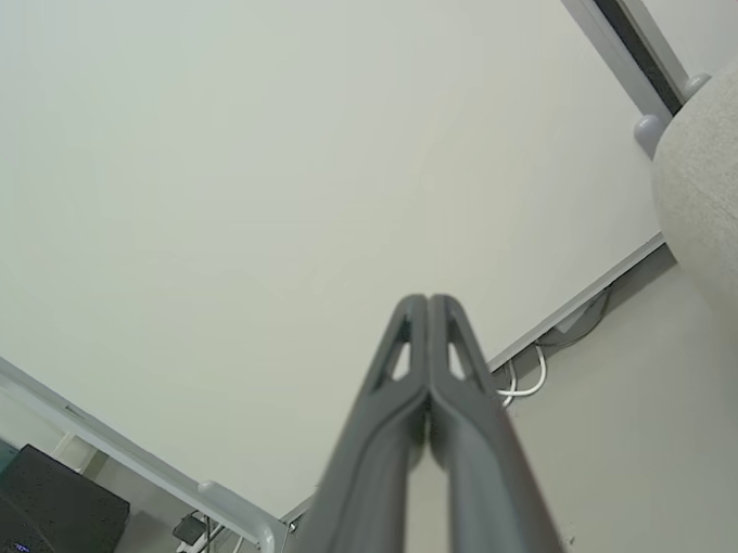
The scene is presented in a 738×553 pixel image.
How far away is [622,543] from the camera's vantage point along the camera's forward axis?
573 mm

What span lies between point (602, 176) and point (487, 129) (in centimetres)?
18.2

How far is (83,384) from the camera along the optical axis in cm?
92.6

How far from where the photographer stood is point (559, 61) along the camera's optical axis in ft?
2.165

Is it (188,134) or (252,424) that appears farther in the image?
(252,424)

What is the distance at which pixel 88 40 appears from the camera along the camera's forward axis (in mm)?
683

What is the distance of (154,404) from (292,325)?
293mm

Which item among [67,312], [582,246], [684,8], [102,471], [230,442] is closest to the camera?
[684,8]

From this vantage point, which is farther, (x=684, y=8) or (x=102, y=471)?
(x=102, y=471)

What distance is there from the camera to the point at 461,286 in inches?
31.84

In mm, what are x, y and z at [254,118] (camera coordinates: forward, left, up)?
(714, 149, 205)

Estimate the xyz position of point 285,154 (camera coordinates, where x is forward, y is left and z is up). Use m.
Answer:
(0.734, 0.112, 0.164)

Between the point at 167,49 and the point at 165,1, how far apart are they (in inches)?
2.11

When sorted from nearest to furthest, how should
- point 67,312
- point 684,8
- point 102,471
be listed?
point 684,8, point 67,312, point 102,471

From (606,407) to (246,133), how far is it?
2.042 feet

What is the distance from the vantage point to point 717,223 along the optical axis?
329mm

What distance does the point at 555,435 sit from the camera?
0.762 meters

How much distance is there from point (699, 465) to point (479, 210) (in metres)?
0.429

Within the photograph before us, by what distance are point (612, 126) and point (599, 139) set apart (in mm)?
24

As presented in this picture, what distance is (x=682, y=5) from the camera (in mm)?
620

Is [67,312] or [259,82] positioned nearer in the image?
[259,82]

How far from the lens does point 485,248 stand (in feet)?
2.563

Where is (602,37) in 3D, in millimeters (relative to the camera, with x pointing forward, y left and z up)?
(646, -295, 306)
